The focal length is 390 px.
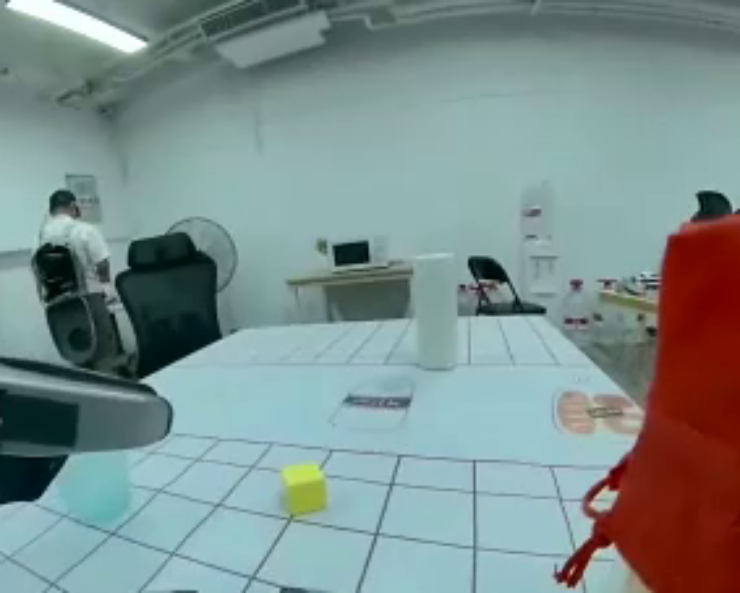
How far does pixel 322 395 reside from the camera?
54.7cm

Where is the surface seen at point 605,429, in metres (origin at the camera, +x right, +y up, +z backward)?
(0.260, -0.128, -0.408)

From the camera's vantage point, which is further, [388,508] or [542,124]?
[542,124]

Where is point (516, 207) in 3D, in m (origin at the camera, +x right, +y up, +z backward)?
(1.302, 0.799, -3.689)

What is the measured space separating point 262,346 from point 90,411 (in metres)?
0.78

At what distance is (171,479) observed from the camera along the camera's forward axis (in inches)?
12.76

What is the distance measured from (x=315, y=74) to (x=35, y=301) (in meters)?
3.53

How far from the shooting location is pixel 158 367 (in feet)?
5.67

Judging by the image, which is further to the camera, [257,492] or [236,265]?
[236,265]

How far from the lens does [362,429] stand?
43.4cm

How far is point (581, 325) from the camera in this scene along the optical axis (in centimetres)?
350.8

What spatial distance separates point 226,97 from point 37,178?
2.16 metres

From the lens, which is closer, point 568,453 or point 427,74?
point 568,453

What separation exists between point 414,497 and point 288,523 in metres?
0.11

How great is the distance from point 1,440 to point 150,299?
192.7 centimetres

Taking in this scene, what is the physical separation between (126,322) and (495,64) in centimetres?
436.8

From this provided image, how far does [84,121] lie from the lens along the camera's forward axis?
150.62 inches

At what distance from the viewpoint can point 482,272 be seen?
313.2 cm

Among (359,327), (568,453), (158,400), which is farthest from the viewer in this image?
(359,327)

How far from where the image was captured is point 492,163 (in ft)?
12.13

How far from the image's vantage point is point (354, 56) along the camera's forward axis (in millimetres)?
3822

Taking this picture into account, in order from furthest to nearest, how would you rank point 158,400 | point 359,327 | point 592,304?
1. point 592,304
2. point 359,327
3. point 158,400

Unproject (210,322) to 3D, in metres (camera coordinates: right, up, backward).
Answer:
(-0.794, -0.112, -1.894)
